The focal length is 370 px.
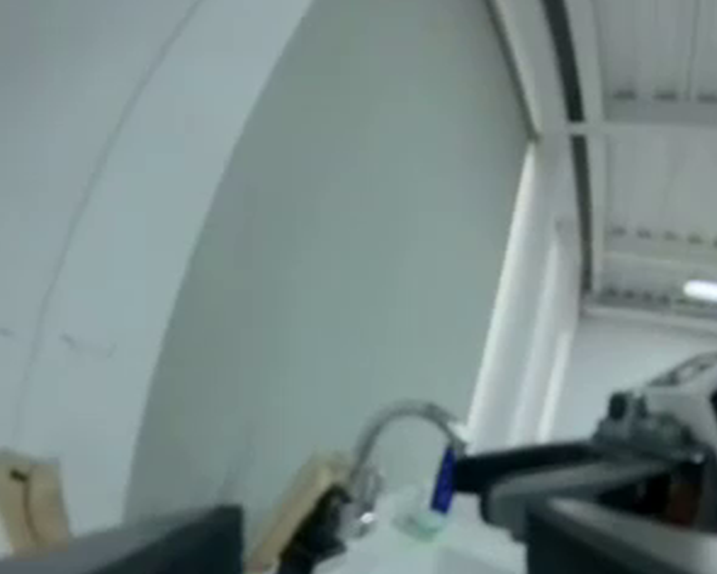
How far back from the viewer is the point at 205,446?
477mm

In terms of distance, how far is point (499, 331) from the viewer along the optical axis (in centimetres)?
164.5

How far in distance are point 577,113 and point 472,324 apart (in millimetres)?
1543

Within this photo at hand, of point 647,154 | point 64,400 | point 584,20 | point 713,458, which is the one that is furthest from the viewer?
point 647,154

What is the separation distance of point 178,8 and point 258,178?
0.284 m

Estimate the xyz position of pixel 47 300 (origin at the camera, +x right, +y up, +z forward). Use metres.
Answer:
(-0.214, -0.004, 0.213)

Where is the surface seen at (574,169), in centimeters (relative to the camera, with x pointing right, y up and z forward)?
(149.6, 85.8, 229.7)

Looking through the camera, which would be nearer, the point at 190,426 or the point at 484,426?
the point at 190,426

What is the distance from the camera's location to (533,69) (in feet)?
4.893

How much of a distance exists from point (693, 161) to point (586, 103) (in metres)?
1.016

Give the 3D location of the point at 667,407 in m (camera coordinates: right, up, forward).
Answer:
(0.179, -0.067, 0.165)

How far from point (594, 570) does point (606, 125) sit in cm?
234.6

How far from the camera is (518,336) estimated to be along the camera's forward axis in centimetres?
161.1

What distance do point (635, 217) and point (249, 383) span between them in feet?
11.033

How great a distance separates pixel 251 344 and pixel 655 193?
3.068m

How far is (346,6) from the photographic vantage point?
652 mm

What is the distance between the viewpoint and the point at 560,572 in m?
0.063

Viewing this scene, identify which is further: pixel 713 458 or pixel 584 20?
pixel 584 20

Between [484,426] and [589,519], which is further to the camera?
[484,426]

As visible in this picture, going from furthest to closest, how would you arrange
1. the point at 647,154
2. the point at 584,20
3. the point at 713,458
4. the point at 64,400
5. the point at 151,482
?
the point at 647,154 → the point at 584,20 → the point at 151,482 → the point at 64,400 → the point at 713,458

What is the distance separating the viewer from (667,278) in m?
3.243

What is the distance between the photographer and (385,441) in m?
0.965

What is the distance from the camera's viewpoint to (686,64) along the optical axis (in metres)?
1.315
